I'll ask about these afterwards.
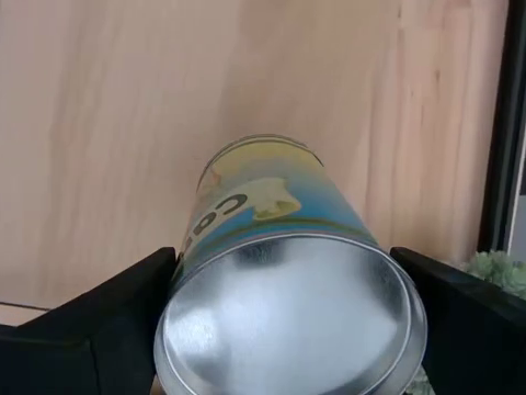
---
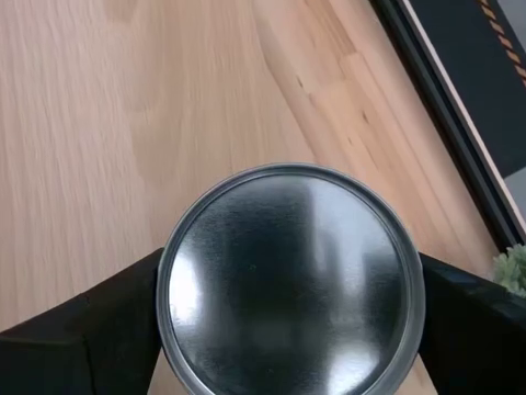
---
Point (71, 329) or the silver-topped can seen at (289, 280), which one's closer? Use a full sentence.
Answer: Between the silver-topped can seen at (289, 280) and point (71, 329), the one closer to the camera is point (71, 329).
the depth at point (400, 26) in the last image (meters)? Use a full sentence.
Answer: Point (400, 26) in the last image sits 0.362 metres from the camera.
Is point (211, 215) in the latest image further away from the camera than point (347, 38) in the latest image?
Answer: No
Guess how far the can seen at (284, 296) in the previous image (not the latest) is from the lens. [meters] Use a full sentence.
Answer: The can seen at (284, 296) in the previous image (not the latest) sits 0.080 metres from the camera.
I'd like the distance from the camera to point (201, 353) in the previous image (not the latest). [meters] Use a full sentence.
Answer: The distance between the lens and point (201, 353) in the previous image (not the latest) is 0.082 metres.
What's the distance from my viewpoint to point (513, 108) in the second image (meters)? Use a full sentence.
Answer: Point (513, 108) in the second image has a depth from the camera of 1.320 metres.
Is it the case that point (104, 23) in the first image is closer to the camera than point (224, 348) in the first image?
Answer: No
